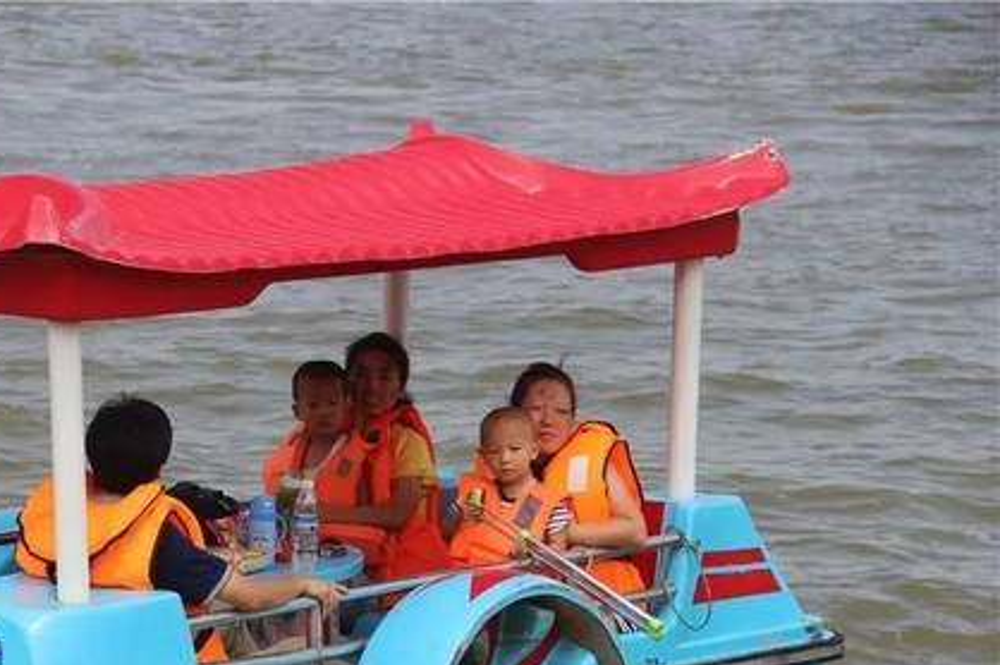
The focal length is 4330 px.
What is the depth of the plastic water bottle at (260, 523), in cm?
1176.5
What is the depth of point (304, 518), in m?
11.789
